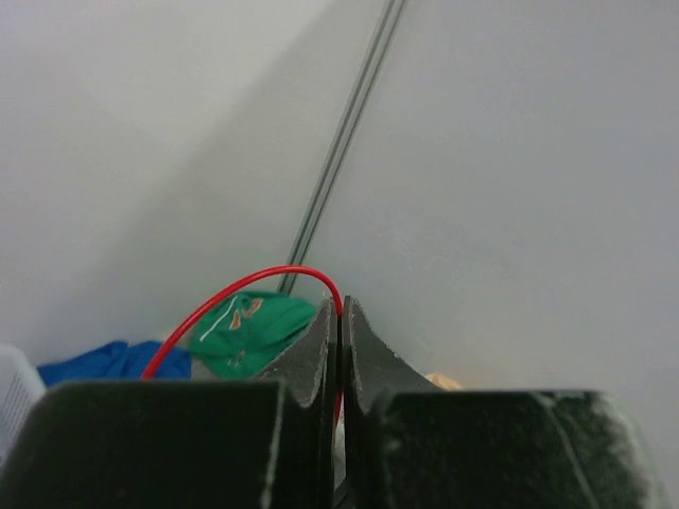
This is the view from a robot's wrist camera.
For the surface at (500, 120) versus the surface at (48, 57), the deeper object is the surface at (500, 120).
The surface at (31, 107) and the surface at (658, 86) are 0.806 m apart.
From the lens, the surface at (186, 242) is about 0.746 m away.
